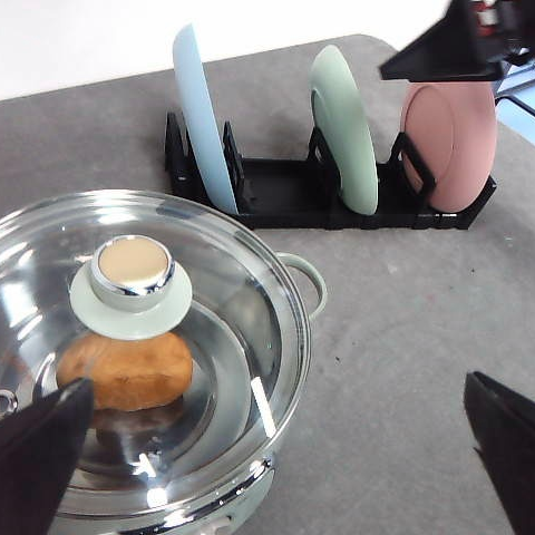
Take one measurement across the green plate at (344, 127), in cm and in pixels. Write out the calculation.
True span ≈ 19.7 cm
Opposite edges: (321, 50), (362, 214)
Span in the image = √((362 − 321)² + (214 − 50)²) = 169 px
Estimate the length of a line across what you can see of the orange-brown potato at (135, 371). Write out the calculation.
True span ≈ 9.4 cm
Opposite edges: (56, 373), (192, 371)
Span in the image = √((192 − 56)² + (373 − 371)²) = 136 px
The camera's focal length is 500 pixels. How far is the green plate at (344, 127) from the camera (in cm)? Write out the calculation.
Depth = focal length × true span ÷ span in the image = 500 × 19.7 ÷ 169 = 58.3 cm
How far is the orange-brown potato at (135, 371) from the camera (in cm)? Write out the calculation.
Depth = focal length × true span ÷ span in the image = 500 × 9.4 ÷ 136 = 34.6 cm
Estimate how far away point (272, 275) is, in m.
0.40
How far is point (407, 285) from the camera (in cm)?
61.0
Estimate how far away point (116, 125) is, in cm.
68.7
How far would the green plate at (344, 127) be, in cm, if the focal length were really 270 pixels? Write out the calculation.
Depth = focal length × true span ÷ span in the image = 270 × 19.7 ÷ 169 = 31.5 cm
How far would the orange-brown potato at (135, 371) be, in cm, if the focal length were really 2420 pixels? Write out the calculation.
Depth = focal length × true span ÷ span in the image = 2420 × 9.4 ÷ 136 = 167.3 cm
